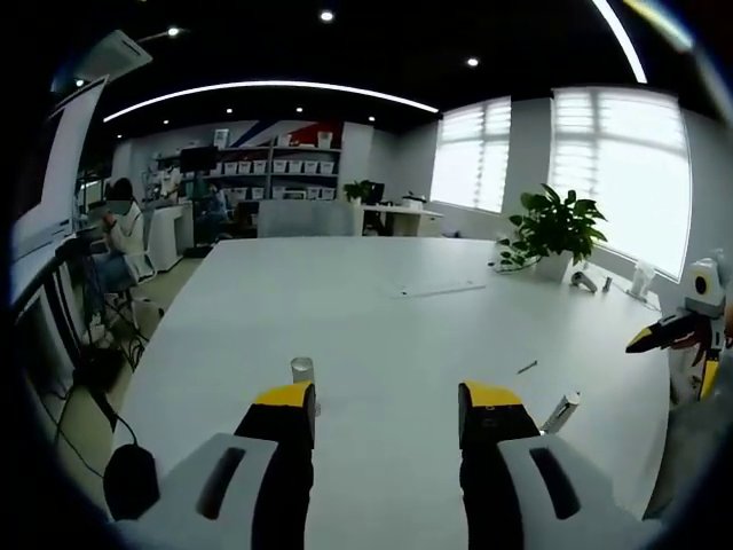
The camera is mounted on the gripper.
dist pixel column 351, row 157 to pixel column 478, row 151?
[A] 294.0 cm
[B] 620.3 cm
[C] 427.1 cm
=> A
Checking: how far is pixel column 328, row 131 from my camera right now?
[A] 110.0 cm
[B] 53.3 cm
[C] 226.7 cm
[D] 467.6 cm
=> D
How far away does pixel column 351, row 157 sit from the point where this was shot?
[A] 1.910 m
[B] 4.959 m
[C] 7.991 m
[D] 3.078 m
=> B
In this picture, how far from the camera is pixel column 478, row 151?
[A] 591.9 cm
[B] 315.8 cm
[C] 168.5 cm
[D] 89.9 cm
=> B
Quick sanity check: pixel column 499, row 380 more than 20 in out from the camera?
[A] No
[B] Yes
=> A
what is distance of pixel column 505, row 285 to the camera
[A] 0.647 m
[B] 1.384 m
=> A
